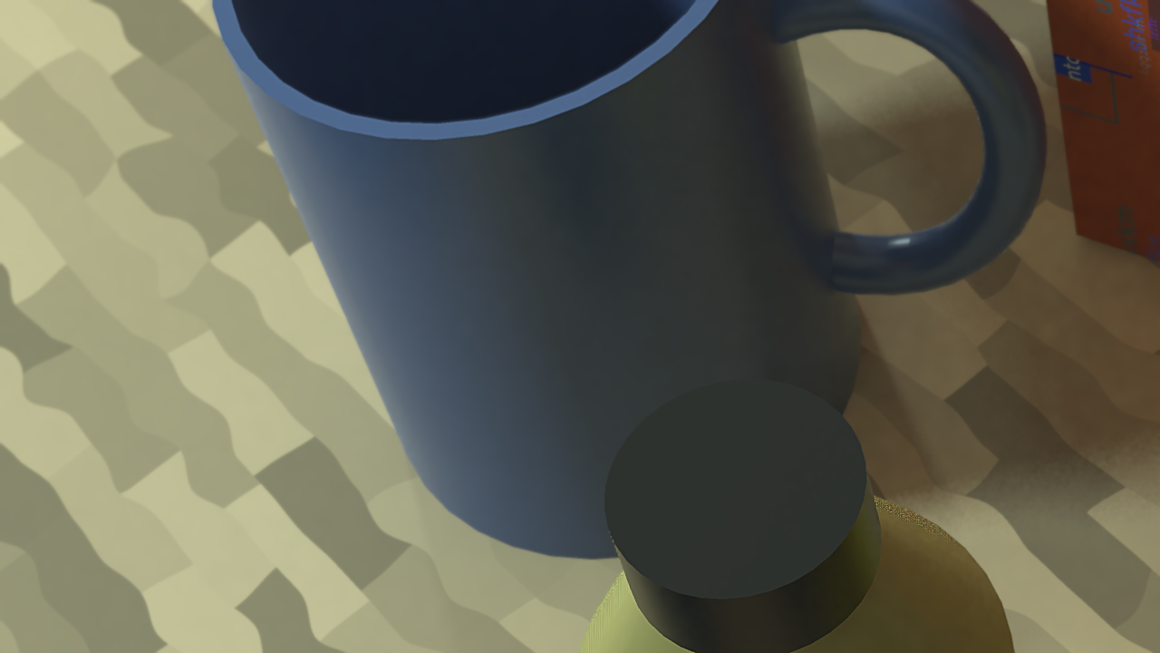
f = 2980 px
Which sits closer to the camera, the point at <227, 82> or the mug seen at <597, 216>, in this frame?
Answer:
The mug seen at <597, 216>
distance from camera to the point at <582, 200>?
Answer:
42.7 centimetres
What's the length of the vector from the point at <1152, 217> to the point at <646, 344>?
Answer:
9.9 centimetres
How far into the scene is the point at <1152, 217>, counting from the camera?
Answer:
50.0 centimetres
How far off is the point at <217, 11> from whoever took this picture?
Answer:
44.1 centimetres
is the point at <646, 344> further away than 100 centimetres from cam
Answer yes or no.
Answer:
No
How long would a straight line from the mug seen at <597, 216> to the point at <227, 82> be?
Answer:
17.4 centimetres
